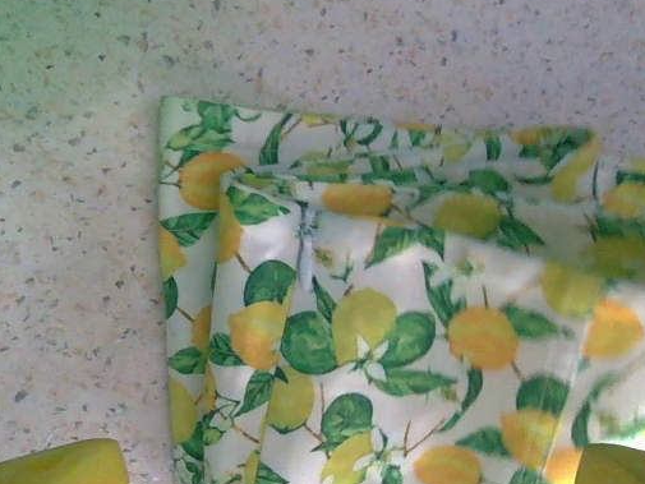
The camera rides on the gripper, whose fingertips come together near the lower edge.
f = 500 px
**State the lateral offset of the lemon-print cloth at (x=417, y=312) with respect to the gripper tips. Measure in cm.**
right: 2.2 centimeters

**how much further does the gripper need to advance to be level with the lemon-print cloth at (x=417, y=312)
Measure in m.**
roughly 0.079 meters

